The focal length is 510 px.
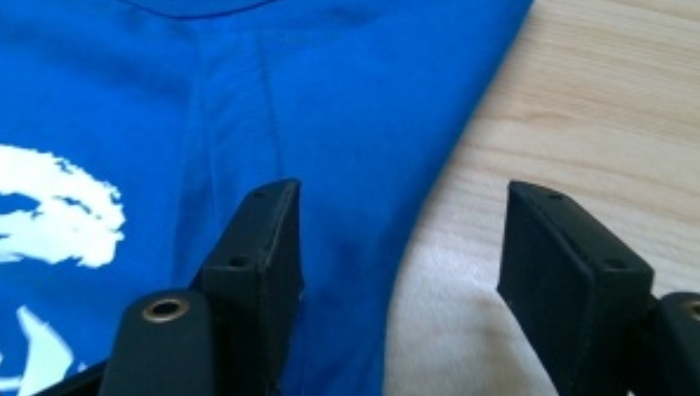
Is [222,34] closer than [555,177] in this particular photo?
No

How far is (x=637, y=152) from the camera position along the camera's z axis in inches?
5.32

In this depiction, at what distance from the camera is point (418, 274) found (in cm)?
12.5

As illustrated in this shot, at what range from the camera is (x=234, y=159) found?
0.137 metres

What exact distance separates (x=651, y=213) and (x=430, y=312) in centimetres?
6.1

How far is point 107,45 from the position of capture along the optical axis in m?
0.172

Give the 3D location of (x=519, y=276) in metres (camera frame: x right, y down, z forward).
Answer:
(0.030, 0.014, 0.089)

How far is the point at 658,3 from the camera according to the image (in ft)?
0.531

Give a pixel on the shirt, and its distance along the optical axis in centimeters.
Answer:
(331, 55), 15.4 centimeters

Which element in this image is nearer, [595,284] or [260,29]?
[595,284]

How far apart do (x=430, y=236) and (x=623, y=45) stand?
3.50 inches

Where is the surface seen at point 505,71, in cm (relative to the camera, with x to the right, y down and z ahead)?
(4.7, -3.8, 15.4)

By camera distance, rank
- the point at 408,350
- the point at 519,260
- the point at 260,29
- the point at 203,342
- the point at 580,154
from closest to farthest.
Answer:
the point at 203,342, the point at 519,260, the point at 408,350, the point at 580,154, the point at 260,29

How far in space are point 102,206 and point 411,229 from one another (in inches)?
3.35

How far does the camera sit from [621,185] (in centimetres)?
13.1

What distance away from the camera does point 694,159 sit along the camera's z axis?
5.21 inches

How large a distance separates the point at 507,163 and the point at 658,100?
49 millimetres

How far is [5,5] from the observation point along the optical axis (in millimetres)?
189
